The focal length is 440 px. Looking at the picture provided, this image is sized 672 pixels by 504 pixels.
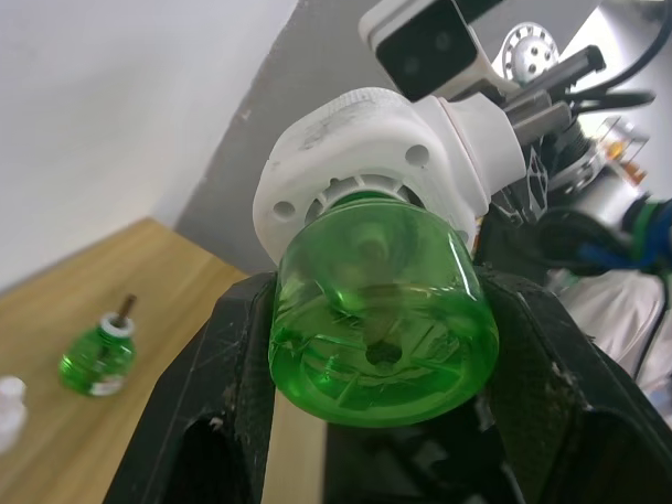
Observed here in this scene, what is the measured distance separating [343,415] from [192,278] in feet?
1.505

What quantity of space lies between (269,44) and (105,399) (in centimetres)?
51.7

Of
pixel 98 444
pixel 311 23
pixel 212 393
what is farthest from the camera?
pixel 311 23

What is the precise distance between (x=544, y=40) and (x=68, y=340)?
41.0 cm

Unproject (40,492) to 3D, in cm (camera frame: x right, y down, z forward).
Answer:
(-15.9, 13.0, 23.4)

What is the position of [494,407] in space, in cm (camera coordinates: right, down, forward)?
(3.0, 2.9, 8.2)

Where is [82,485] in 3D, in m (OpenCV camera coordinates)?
(-0.145, 0.133, 0.247)

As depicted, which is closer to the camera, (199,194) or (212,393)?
(212,393)

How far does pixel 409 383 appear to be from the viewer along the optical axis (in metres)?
0.081

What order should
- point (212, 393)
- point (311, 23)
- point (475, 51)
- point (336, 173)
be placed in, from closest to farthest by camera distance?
point (212, 393), point (336, 173), point (475, 51), point (311, 23)

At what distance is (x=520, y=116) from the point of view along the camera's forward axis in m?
0.173

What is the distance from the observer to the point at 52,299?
0.356 metres

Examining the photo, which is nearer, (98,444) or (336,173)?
(336,173)

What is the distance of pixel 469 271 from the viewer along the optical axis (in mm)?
80

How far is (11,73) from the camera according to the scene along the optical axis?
0.234 metres

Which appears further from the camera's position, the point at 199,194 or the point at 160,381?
the point at 199,194

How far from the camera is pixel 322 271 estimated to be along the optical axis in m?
0.079

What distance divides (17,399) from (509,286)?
0.273 metres

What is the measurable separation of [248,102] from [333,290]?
0.646m

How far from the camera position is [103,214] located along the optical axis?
0.435 meters

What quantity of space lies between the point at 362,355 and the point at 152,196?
0.531 metres

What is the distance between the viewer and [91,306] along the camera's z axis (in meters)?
0.373

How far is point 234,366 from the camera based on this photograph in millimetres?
64
